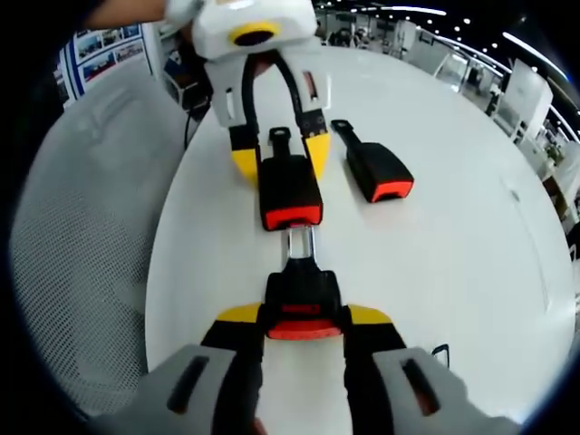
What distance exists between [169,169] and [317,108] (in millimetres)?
225

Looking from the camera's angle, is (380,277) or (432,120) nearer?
(380,277)

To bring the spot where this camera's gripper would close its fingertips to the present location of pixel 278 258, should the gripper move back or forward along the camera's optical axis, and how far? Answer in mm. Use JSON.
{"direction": "forward", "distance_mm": 24}

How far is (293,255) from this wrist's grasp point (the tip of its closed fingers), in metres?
0.044

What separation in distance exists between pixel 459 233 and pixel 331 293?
0.164 m

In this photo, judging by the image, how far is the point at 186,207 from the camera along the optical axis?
0.180 meters

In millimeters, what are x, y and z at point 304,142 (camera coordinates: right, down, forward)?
(7, -68, 153)

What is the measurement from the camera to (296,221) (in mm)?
151

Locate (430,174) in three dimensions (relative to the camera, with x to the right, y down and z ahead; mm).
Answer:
(175, -63, 200)

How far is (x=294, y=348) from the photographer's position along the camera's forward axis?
11.3 cm

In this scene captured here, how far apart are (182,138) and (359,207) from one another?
291 millimetres

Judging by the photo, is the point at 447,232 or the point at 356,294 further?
the point at 447,232

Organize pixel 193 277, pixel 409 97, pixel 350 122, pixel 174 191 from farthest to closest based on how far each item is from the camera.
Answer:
1. pixel 409 97
2. pixel 350 122
3. pixel 174 191
4. pixel 193 277

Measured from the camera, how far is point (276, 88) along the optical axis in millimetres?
356

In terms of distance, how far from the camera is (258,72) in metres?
0.127

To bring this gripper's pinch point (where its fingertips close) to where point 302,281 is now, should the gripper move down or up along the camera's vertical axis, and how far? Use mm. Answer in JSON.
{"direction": "up", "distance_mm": 24}

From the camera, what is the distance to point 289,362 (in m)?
0.107

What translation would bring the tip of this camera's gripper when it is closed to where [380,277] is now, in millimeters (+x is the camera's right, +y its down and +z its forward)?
(62, -18, 12)

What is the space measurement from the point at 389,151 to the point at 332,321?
0.565 ft

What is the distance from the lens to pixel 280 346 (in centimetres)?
11.3

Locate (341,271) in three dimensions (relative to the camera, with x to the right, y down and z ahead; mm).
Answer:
(35, 38, 142)

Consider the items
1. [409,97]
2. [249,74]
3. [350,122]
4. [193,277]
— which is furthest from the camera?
[409,97]

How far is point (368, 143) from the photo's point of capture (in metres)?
0.191

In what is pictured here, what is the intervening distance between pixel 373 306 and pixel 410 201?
11.7 cm

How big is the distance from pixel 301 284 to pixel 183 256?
11.1 centimetres

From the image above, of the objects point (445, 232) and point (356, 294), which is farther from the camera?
point (445, 232)

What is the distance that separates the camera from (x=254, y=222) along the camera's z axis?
16.8 cm
